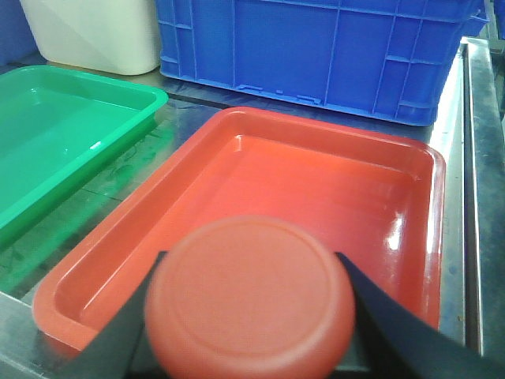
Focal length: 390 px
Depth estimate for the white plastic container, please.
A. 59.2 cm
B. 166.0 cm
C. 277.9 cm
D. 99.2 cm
A
